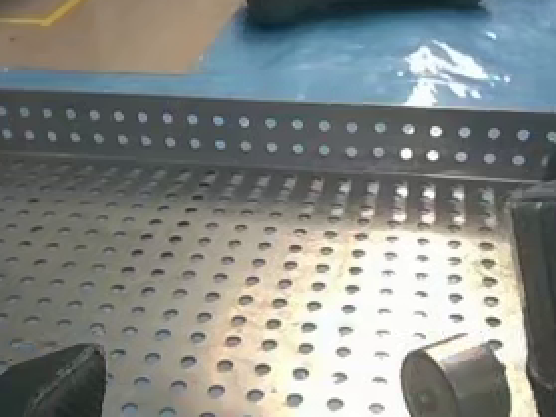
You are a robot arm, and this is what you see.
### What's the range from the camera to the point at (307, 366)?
29.6 cm

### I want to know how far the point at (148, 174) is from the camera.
43.5 cm

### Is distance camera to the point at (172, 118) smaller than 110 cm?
yes

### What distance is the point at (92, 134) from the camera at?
45.3 cm

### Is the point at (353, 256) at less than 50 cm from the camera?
yes

